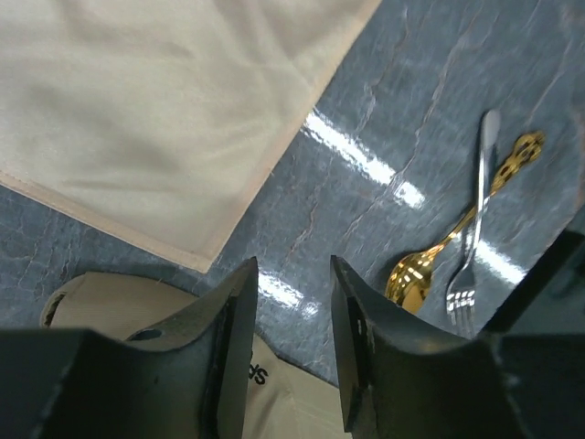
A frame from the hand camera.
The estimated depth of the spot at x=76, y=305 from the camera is 19 centimeters.
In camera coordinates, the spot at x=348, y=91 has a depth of 21 centimeters.
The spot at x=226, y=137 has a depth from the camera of 21 centimeters.
